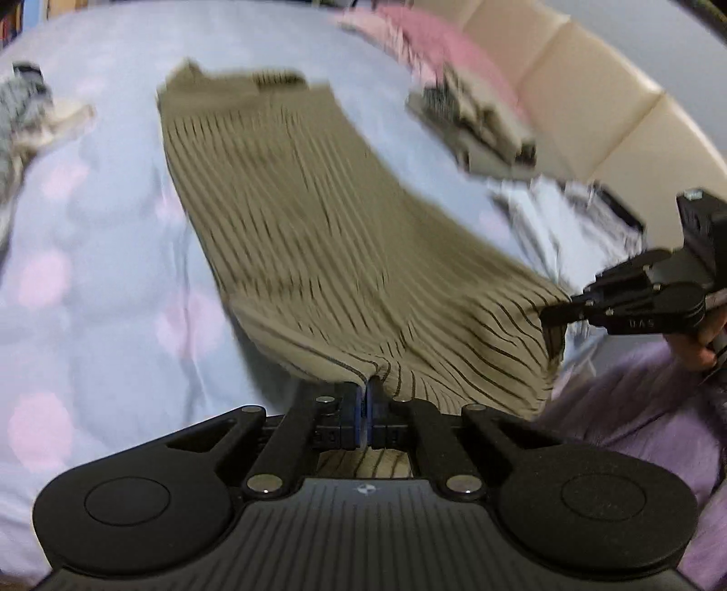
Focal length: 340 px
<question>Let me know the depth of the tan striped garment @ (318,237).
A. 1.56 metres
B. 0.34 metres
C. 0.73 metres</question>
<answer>B</answer>
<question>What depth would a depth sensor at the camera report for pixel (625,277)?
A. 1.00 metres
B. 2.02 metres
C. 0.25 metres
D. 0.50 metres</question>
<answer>C</answer>
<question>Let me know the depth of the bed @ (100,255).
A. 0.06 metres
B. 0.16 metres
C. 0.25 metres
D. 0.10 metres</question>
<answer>C</answer>
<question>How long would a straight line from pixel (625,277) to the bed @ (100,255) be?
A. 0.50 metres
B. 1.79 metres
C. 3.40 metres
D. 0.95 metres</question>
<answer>A</answer>
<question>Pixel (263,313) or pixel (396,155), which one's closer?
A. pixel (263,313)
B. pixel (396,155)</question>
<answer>A</answer>
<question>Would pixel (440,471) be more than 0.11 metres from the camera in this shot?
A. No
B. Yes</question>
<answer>A</answer>
